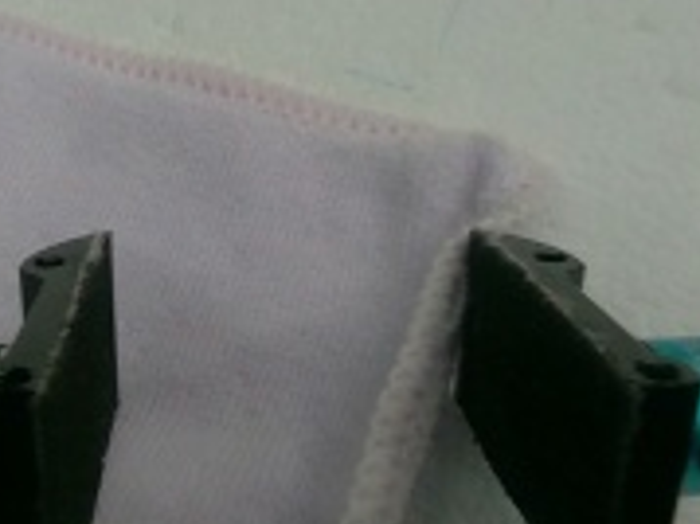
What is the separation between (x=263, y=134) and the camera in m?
0.126

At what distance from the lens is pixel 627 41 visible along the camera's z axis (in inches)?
5.34

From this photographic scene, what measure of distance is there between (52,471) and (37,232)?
5.6 cm

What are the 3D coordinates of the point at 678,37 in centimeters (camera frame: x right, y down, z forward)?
(4.8, -3.3, 13.6)

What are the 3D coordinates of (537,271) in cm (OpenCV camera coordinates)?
(1.8, 0.1, 8.6)

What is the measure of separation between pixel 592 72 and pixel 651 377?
0.073 m

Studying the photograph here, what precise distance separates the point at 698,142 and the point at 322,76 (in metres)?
0.054

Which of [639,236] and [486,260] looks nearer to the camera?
[486,260]

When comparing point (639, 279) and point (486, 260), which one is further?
point (639, 279)

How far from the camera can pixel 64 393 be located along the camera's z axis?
7.2 cm

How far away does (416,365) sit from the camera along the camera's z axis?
0.094 m

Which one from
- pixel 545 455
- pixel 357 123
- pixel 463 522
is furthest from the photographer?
pixel 357 123

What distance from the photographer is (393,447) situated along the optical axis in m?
0.092

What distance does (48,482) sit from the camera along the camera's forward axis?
0.068 metres

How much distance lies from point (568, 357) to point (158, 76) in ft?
0.262

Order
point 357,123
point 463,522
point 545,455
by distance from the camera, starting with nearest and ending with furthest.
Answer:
point 545,455, point 463,522, point 357,123

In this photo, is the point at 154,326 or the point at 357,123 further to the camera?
the point at 357,123

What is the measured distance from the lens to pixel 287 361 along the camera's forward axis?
0.311 ft

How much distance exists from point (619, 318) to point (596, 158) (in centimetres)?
2.4

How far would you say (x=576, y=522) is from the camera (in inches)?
3.00

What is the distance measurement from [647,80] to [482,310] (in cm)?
5.9

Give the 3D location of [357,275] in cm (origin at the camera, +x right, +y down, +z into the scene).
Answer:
(0.0, 0.2, 9.9)

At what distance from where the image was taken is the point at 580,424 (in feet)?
0.249
